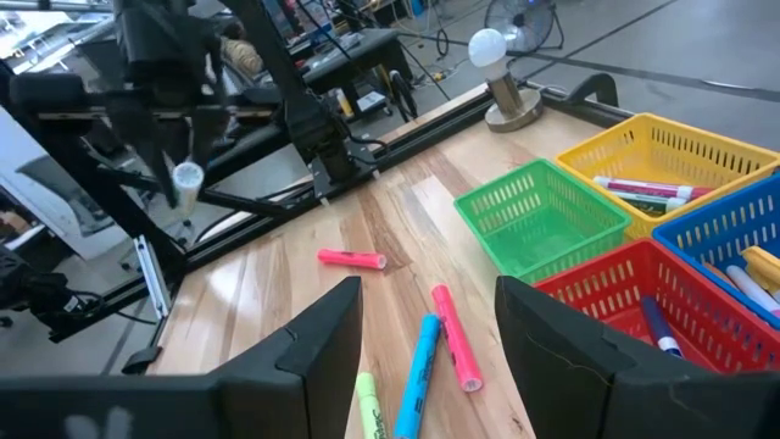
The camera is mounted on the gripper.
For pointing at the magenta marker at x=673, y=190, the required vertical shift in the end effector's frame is down.
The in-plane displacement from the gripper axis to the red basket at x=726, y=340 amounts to 20.0 cm to the right and 10.1 cm down.
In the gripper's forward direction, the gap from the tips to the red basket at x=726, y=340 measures 10.8 cm.
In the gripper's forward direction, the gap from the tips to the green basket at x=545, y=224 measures 31.5 cm.
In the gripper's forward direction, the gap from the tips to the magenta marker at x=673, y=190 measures 26.2 cm.
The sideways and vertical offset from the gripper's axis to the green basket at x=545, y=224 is 16.0 cm to the right and 10.3 cm down.
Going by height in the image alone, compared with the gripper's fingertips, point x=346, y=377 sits lower.
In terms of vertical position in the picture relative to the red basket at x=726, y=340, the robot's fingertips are further up.
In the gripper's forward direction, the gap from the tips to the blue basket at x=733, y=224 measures 18.3 cm.
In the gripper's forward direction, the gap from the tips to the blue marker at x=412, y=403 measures 15.1 cm.
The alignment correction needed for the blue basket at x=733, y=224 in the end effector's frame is 24.9 cm to the right and 5.2 cm down.
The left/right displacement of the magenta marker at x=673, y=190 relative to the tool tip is 25.6 cm to the right.
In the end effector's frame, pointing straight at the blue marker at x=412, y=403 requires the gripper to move down.
